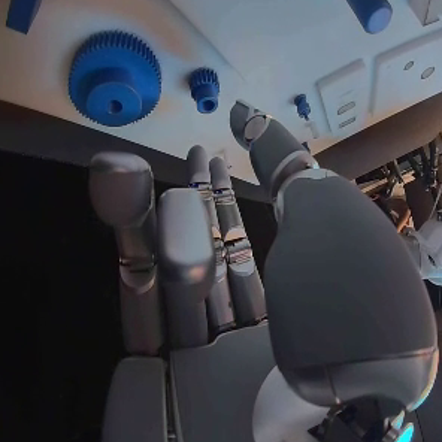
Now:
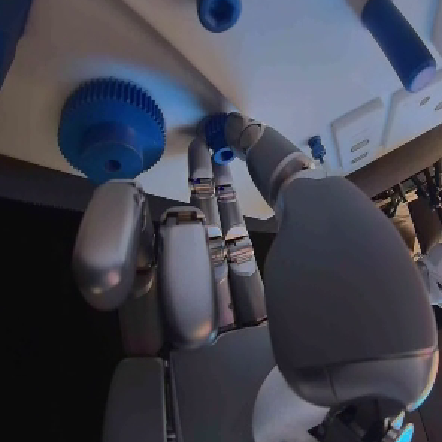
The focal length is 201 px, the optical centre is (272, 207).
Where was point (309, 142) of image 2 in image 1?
[296, 100]
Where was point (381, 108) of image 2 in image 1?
[364, 69]
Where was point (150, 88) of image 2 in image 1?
[149, 40]
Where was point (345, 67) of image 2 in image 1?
[322, 24]
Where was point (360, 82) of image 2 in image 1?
[340, 41]
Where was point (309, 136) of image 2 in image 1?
[295, 94]
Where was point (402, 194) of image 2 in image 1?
[398, 175]
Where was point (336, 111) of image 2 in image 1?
[319, 69]
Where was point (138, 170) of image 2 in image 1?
[137, 114]
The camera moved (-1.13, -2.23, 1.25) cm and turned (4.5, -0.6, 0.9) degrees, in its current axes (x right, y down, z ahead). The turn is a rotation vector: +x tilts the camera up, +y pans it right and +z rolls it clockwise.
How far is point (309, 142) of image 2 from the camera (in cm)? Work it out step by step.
Same point in image 1: (296, 100)
Lens distortion: too large to triangulate
Depth: about 18.6 cm
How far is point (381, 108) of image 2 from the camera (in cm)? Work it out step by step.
Same point in image 1: (364, 69)
Lens distortion: too large to triangulate
Depth: about 16.0 cm
